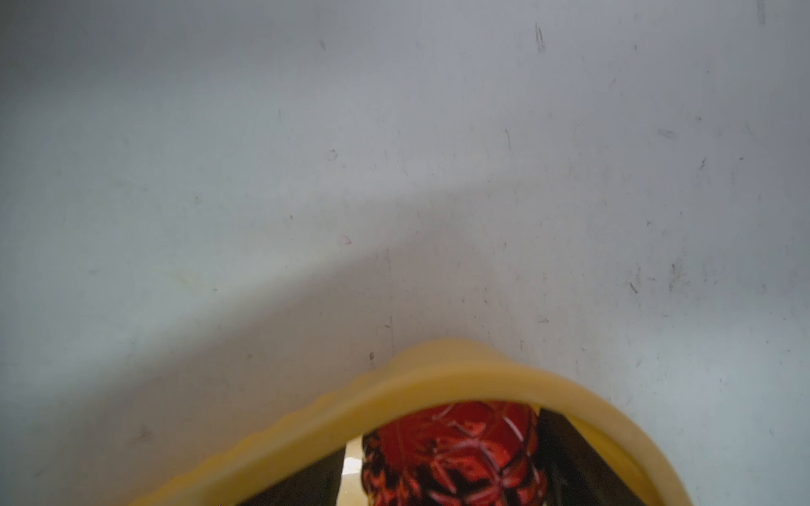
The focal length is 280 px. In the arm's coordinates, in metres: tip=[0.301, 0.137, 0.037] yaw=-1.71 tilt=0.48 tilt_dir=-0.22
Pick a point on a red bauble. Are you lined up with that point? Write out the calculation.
Red bauble: at (456, 450)
Where the gripper would land: (429, 423)
Error right in the image ≈ 0.005 m
Error up in the image ≈ 0.005 m (measured in the arm's xy plane; from this camera angle, the point appears below the landing spot)
Image right, in the arm's axes = (cos(yaw), sin(yaw)) = (cos(-1.71), sin(-1.71)) = (-0.139, -0.990)
Image up, in the arm's axes = (-sin(yaw), cos(yaw)) = (0.990, -0.139)
Move = error right × image right + error up × image up = 0.005 × (-0.139, -0.990) + 0.005 × (0.990, -0.139) = (0.004, -0.006) m
Target = tip + move = (0.301, 0.137) + (0.004, -0.006) = (0.305, 0.131) m
Length of the move = √(0.004² + (-0.006)²) = 0.007 m
Lined up (within 0.02 m)? 0.007 < 0.02, so yes
